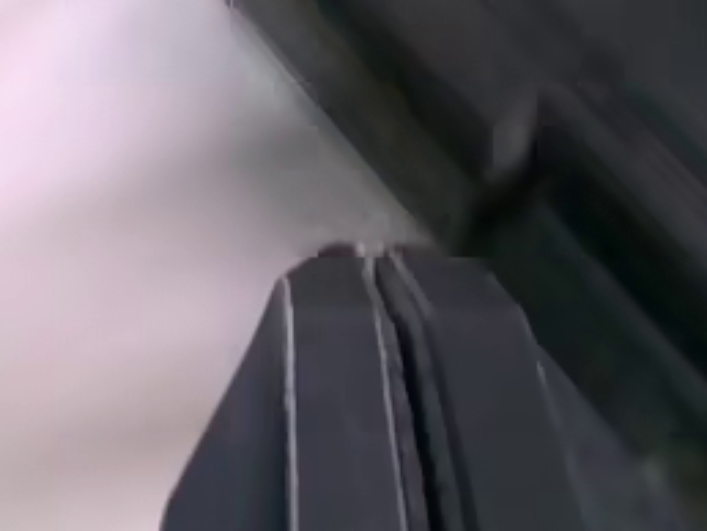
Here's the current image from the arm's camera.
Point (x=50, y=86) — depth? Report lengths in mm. Somewhere near 171 mm.
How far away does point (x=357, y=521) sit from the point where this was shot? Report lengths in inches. Roughly 2.4 in from the viewpoint.
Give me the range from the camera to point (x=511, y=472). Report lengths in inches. Around 2.6 in.
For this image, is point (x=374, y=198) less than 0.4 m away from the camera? yes
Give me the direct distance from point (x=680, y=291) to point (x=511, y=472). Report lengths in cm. That's roughly 5.8 cm.
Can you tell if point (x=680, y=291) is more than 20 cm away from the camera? no
